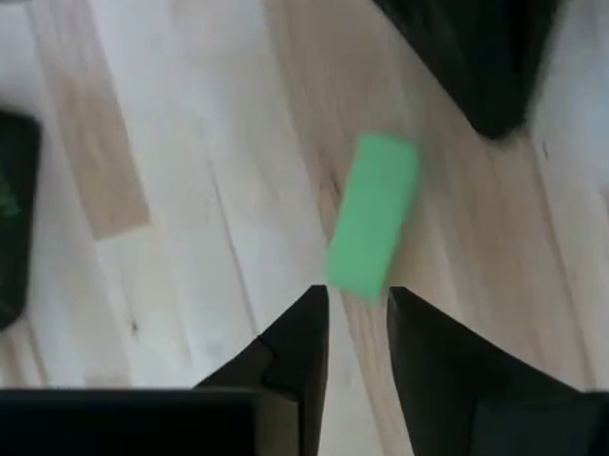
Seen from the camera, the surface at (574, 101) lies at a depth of 12 centimeters.
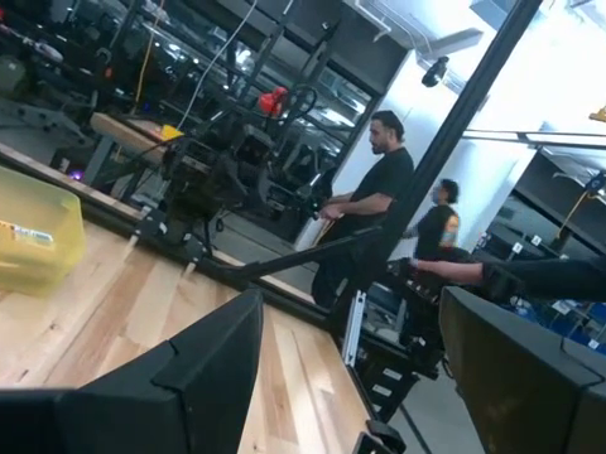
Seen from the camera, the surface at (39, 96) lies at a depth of 444 centimeters.
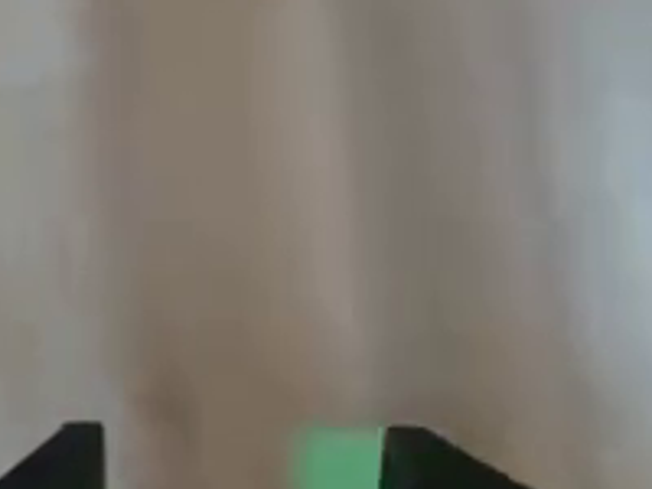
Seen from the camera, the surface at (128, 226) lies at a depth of 19 centimeters.
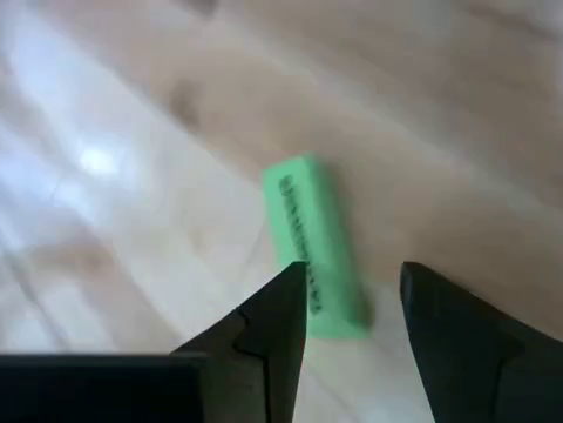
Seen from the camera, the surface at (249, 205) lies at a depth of 14 centimeters.
